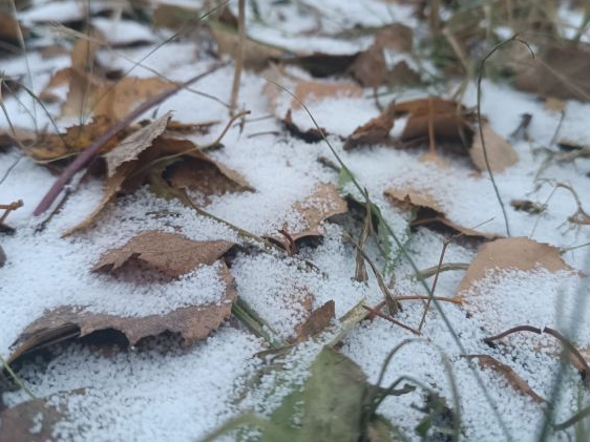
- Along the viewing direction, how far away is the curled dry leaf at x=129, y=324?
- 8.1 inches
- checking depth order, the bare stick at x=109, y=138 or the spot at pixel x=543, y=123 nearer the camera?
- the bare stick at x=109, y=138
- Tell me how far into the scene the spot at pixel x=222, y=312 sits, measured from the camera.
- 8.4 inches
